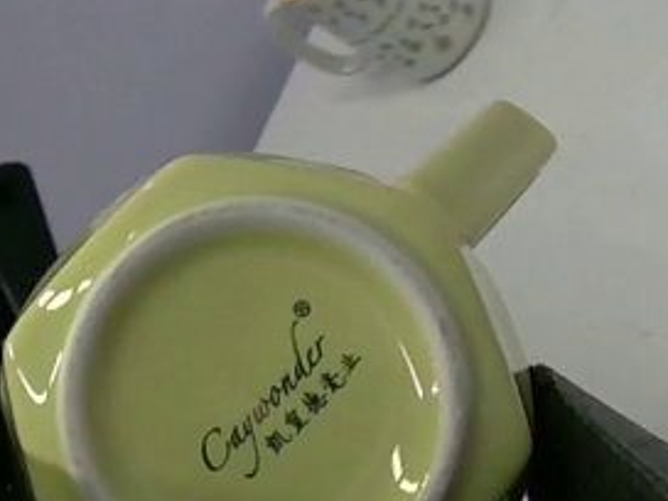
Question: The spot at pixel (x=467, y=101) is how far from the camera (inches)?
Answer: Approximately 24.5 inches.

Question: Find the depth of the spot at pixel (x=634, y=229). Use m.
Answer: 0.476 metres or so.

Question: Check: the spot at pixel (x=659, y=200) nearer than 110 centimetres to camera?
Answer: yep

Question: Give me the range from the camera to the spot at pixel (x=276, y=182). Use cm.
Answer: About 12.0 centimetres from the camera.

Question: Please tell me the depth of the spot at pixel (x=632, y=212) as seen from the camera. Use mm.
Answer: Roughly 482 millimetres from the viewpoint.

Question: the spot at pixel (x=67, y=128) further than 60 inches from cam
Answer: nope

